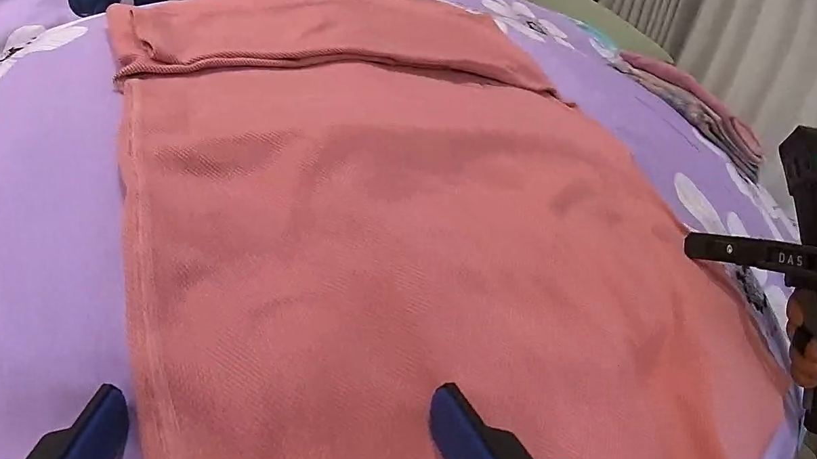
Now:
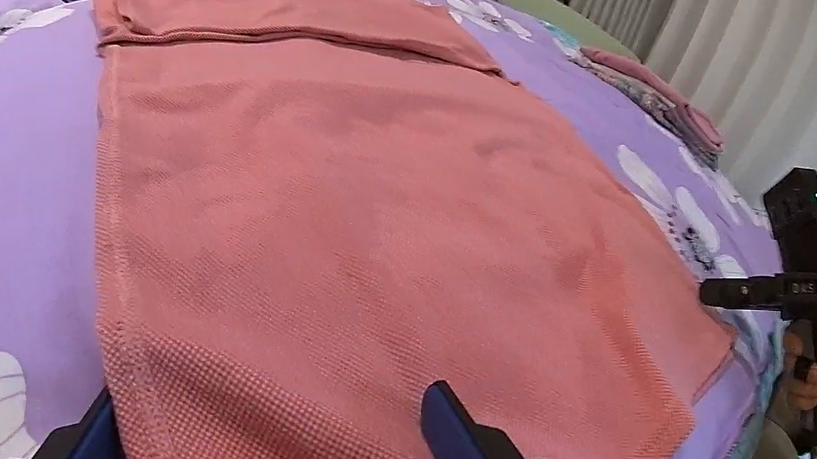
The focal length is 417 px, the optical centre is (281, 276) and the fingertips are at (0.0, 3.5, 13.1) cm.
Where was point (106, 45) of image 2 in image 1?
[125, 78]
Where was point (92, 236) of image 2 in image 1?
[121, 329]
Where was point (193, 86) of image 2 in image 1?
[227, 130]
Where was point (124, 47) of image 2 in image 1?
[145, 80]
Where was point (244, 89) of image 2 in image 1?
[287, 131]
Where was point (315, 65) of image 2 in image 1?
[368, 98]
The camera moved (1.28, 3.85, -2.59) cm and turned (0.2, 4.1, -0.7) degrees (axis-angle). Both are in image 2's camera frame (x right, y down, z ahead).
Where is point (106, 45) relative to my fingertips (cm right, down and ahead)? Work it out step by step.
Match in image 1: (125, 78)
Lens distortion: too large to triangulate
Depth ≈ 23.4 cm
Right of the camera ≈ -12.0 cm
Down from the camera ≈ -15.8 cm
From the fingertips = (right, down, depth) − fingertips = (-12.0, -15.8, 23.4) − (0.0, 3.5, 13.1) = (-12.0, -19.3, 10.3) cm
If I closed now, would that point be between the fingertips? no
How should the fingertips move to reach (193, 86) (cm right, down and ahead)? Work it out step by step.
Match in image 1: (227, 130)
Lens distortion: too large to triangulate
Depth ≈ 20.0 cm
Right of the camera ≈ -4.7 cm
Down from the camera ≈ -10.0 cm
From the fingertips = (right, down, depth) − fingertips = (-4.7, -10.0, 20.0) − (0.0, 3.5, 13.1) = (-4.7, -13.5, 6.9) cm
If I closed now, would that point be between the fingertips? no
